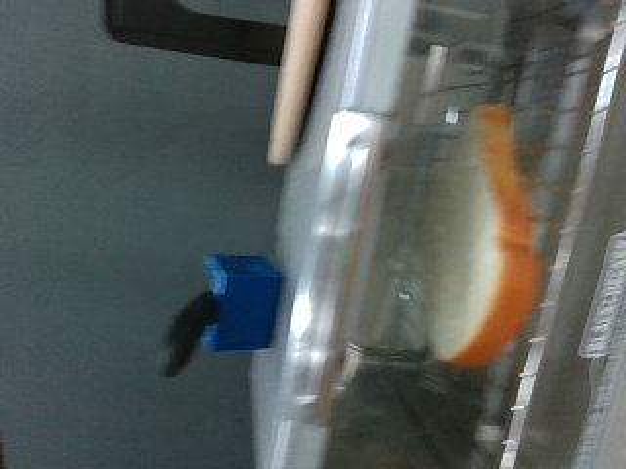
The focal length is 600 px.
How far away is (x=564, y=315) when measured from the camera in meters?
0.302

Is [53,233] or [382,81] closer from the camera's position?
[382,81]

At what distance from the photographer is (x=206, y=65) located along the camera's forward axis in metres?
0.565

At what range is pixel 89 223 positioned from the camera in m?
0.620

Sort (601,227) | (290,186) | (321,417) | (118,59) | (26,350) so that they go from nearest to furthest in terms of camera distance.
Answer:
(321,417)
(601,227)
(290,186)
(118,59)
(26,350)

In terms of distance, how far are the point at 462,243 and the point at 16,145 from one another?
451 mm

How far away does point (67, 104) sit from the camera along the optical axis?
22.35 inches

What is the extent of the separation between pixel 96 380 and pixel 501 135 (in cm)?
56.6

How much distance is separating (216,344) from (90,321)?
1.192 ft

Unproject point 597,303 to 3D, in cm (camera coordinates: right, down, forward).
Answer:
(13.7, 3.5, 30.1)

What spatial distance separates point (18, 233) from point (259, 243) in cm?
24.4

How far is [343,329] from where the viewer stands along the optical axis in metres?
0.247

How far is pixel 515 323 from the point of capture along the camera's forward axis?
30.3cm

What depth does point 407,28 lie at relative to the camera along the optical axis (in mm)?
269

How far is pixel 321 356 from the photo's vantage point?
24.6 cm

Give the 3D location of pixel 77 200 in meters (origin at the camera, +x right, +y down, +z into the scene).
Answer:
(-0.248, -0.033, 0.608)

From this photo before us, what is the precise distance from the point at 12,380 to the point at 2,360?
0.029 meters

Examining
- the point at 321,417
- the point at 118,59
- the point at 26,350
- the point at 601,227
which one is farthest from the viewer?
the point at 26,350

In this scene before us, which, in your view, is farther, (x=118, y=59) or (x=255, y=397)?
(x=118, y=59)

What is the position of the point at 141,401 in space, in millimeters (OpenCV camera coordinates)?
(-219, 204, 728)

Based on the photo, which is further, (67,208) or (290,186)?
(67,208)

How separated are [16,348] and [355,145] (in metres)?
0.589

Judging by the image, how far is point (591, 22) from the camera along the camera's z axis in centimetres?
30.4
